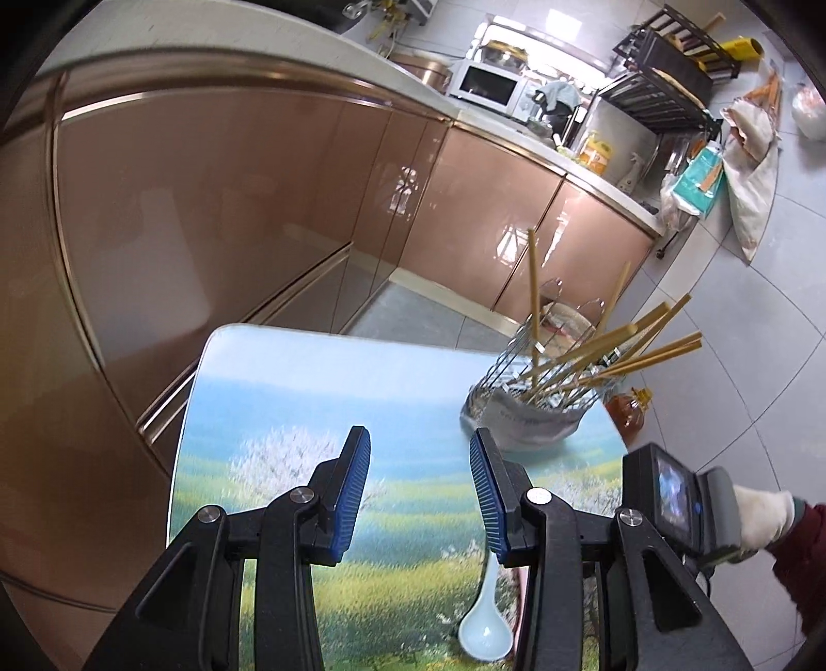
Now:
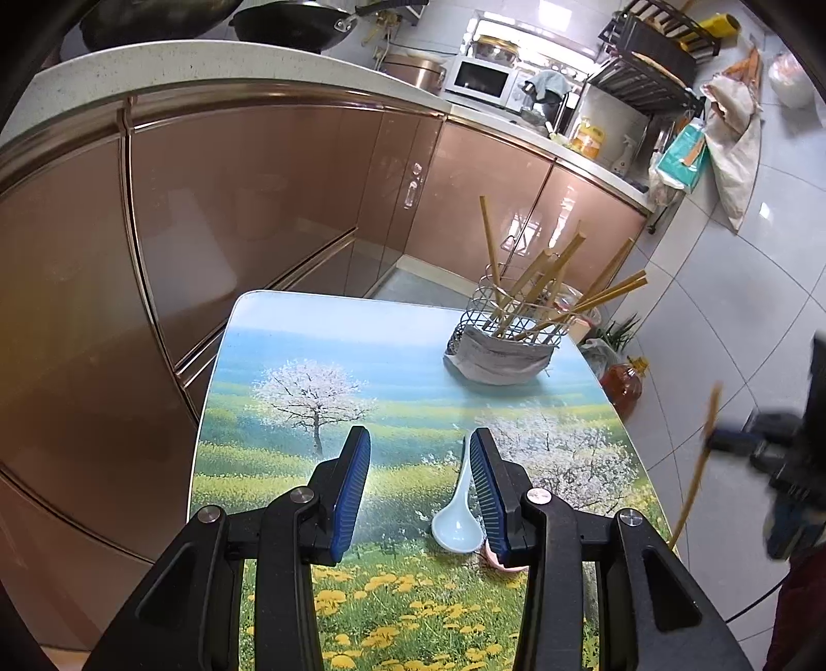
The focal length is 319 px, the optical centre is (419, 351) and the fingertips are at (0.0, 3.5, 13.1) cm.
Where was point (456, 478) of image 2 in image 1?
[480, 571]
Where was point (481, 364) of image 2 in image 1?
[508, 433]
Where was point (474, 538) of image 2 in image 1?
[502, 641]
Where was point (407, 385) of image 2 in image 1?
[419, 459]
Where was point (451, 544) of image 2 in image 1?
[479, 652]
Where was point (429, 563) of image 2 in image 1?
[453, 666]
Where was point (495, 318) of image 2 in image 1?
[527, 379]
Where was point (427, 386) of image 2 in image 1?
[442, 459]
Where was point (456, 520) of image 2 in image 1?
[484, 625]
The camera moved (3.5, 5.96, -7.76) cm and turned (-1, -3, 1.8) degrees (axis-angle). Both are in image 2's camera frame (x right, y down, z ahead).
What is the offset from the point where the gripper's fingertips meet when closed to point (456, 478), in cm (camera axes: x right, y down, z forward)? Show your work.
In image 1: (480, 571)
Lens distortion: too large to triangulate
Estimated depth ≈ 31.3 cm
Right of the camera ≈ 3.9 cm
Down from the camera ≈ 13.2 cm
From the fingertips = (right, down, depth) − fingertips = (3.9, 13.2, 31.3) − (0.0, 3.5, 13.1) = (3.9, 9.7, 18.2) cm
Would closing now pinch that exact spot? no
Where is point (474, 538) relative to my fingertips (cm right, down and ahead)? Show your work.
In image 1: (502, 641)
Lens distortion: too large to triangulate
Estimated depth ≈ 25.0 cm
Right of the camera ≈ 5.0 cm
Down from the camera ≈ 16.8 cm
From the fingertips = (right, down, depth) − fingertips = (5.0, 16.8, 25.0) − (0.0, 3.5, 13.1) = (5.0, 13.3, 11.9) cm
Would closing now pinch that exact spot? no
